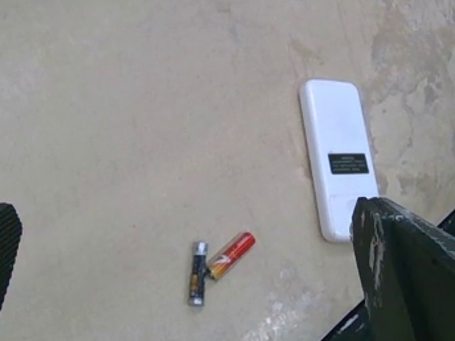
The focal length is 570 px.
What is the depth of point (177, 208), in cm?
40.0
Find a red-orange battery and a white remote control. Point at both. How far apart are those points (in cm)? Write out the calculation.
Red-orange battery: pixel (220, 265), depth ≈ 38.8 cm
White remote control: pixel (340, 156), depth ≈ 45.3 cm
Offset across the image ≈ 11.8 cm
Depth offset = 45.3 - 38.8 = 6.5 cm
Total distance = sqrt(offset across the image^2 + depth offset^2) = sqrt(11.8^2 + 6.5^2) = 13.5 cm
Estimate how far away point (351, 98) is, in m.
0.480
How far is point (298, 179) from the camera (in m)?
0.451
